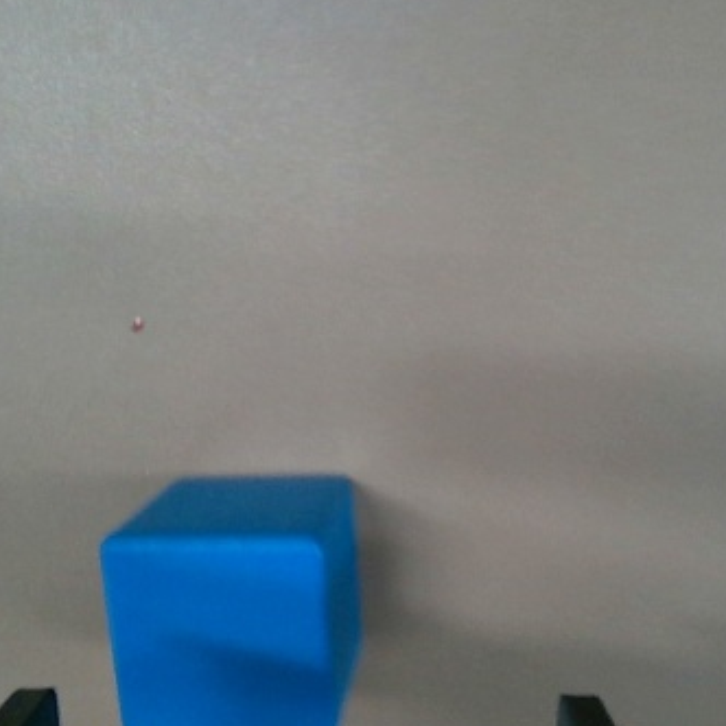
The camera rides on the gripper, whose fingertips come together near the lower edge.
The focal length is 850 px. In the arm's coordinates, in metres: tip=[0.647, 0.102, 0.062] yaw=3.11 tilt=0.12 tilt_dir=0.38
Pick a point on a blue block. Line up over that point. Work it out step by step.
Blue block: at (232, 613)
Going straight down, the gripper lands at: (333, 666)
Error right in the image ≈ -0.021 m
Error up in the image ≈ 0.012 m
Image right, in the arm's axes = (cos(yaw), sin(yaw)) = (cos(3.11), sin(3.11)) = (-1.000, 0.032)
Image up, in the arm's axes = (-sin(yaw), cos(yaw)) = (-0.032, -1.000)
Move = error right × image right + error up × image up = -0.021 × (-1.000, 0.032) + 0.012 × (-0.032, -1.000) = (0.021, -0.013) m
Target = tip + move = (0.647, 0.102) + (0.021, -0.013) = (0.668, 0.089) m
Length of the move = √(0.021² + (-0.013)²) = 0.025 m
Already lined up (within 0.02 m)? 0.025 ≥ 0.02, so no
